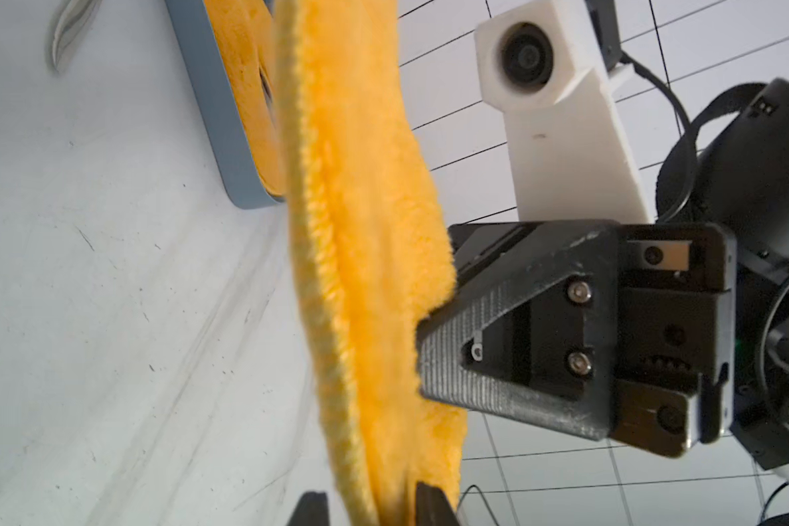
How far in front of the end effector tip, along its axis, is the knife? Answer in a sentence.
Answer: In the pointing direction, the distance still to close between the jaws and the knife is 29.0cm.
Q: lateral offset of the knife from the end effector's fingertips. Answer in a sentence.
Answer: Relative to the jaws, the side-to-side position of the knife is 19.6cm to the left.
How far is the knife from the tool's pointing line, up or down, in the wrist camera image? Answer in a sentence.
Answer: In the gripper's frame, the knife sits relative to its pointing line, up or down, at 9.1cm up.
